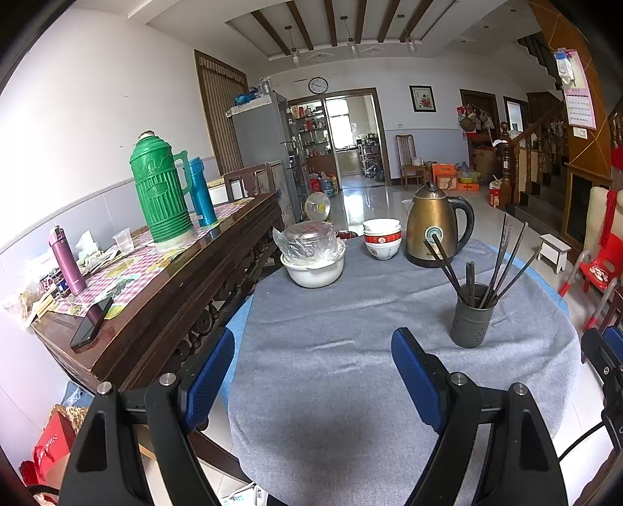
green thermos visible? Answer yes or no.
Yes.
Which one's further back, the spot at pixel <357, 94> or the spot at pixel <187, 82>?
spot at pixel <357, 94>
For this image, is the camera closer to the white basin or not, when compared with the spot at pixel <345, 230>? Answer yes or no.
Yes.
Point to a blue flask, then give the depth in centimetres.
<202, 193>, 69.4 cm
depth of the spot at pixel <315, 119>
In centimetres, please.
411.9
